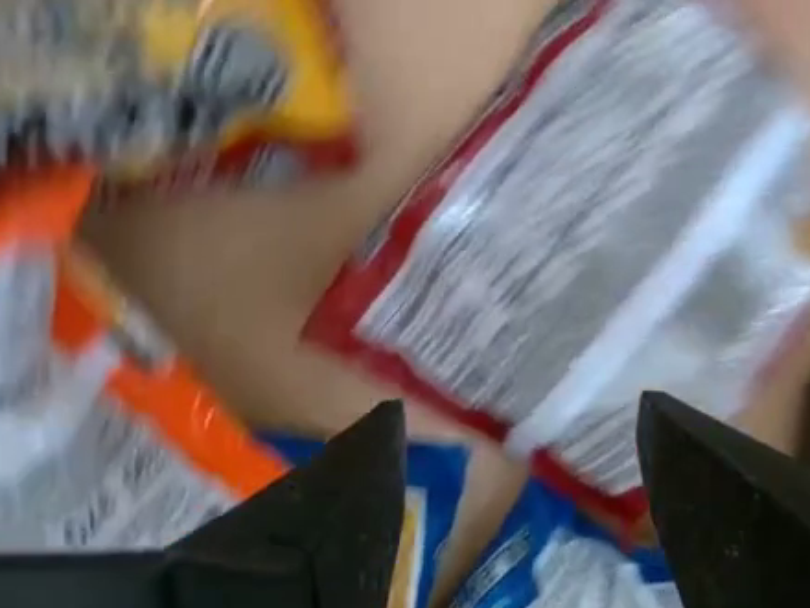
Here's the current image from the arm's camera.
- the red-edged white packet @ (608, 258) in-plane gripper correction: Right by 3.8 centimetres, up by 1.1 centimetres.
- end effector advance needed to reach the red-edged white packet @ (608, 258): 8.9 centimetres.
